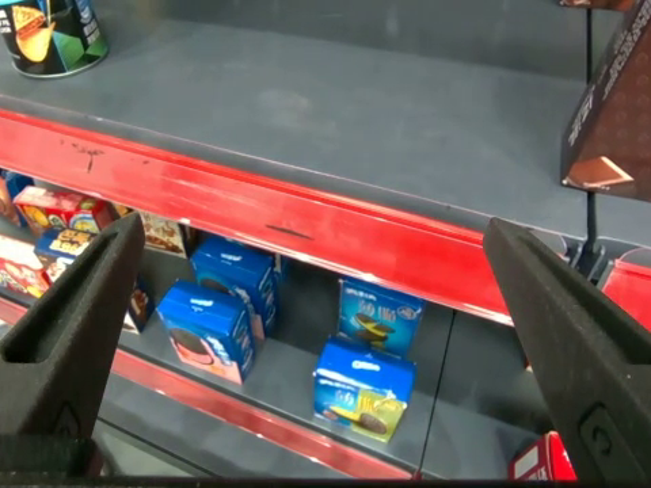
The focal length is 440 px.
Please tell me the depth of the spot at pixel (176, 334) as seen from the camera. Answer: 54.6 cm.
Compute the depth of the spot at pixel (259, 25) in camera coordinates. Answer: 34.4 cm.
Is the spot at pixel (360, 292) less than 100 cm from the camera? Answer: Yes.
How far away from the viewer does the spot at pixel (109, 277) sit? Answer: 9.2 cm.
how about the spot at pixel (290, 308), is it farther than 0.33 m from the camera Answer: Yes.
